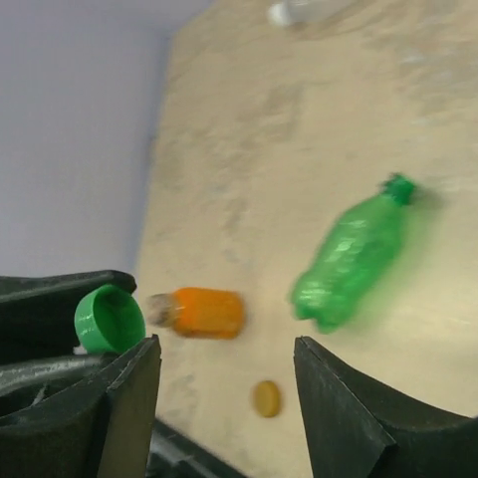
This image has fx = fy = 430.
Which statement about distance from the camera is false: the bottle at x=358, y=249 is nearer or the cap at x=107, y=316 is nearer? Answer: the bottle is nearer
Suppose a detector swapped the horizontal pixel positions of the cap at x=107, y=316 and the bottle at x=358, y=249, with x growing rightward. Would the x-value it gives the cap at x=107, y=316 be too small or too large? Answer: too large
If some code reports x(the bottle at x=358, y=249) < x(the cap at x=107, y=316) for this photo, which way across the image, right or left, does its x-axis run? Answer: left
